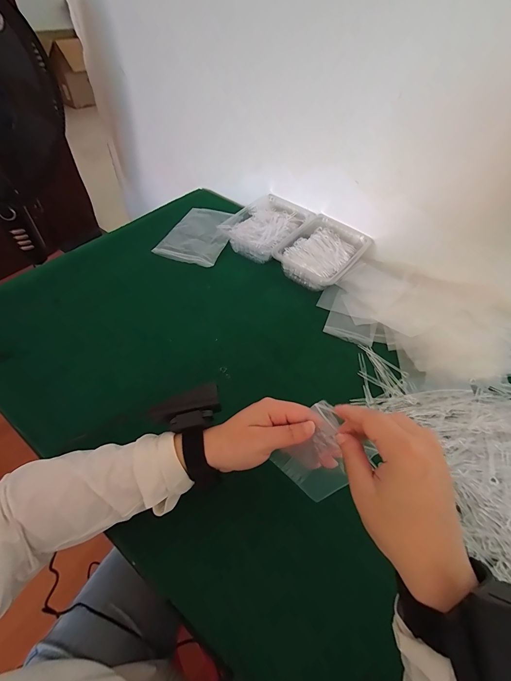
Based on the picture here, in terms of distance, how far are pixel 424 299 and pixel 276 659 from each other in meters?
0.539

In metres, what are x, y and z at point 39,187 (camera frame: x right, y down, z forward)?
(-0.543, -0.384, 0.763)

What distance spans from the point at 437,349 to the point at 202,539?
0.453 metres

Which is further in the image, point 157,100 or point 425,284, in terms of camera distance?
point 157,100

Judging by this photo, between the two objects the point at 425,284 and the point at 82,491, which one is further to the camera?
the point at 425,284

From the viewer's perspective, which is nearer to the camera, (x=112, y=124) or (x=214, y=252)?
(x=214, y=252)

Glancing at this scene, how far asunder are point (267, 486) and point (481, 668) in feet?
1.122

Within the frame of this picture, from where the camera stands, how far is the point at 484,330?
44.8 centimetres

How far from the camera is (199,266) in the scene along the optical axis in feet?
1.922

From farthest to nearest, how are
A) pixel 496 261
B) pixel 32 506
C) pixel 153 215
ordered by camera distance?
pixel 153 215
pixel 496 261
pixel 32 506

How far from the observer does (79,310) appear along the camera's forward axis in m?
0.498

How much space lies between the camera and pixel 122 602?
0.434 metres

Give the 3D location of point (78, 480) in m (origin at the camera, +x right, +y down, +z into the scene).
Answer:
(-0.167, 0.131, 0.285)

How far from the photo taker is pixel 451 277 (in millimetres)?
523

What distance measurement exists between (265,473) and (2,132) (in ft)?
2.759

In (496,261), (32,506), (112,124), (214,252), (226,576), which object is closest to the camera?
(32,506)

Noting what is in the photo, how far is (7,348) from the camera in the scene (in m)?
0.448

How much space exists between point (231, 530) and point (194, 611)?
103 mm

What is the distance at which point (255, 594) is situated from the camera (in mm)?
408

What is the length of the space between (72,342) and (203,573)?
398mm

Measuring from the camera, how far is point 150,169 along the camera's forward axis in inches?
33.07

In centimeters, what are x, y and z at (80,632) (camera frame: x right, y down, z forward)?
(-24.0, 40.1, 41.6)

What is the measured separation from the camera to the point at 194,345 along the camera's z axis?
551 millimetres
